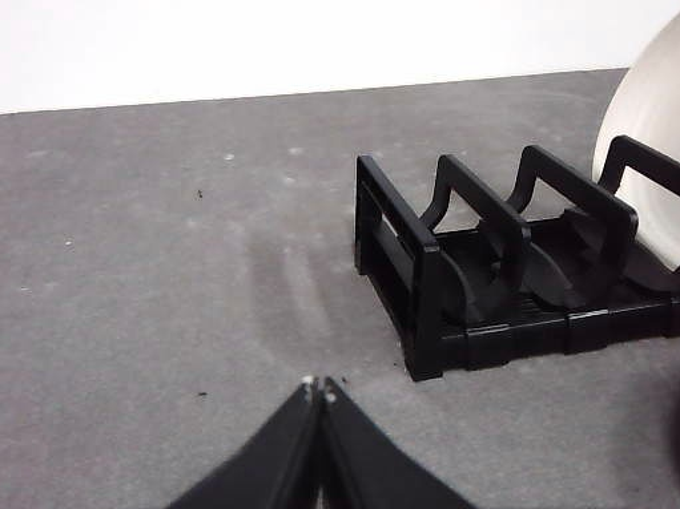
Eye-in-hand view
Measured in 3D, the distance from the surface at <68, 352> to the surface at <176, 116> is 42 cm.
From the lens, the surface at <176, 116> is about 69 cm away.
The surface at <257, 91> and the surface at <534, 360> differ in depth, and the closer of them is the surface at <534, 360>.
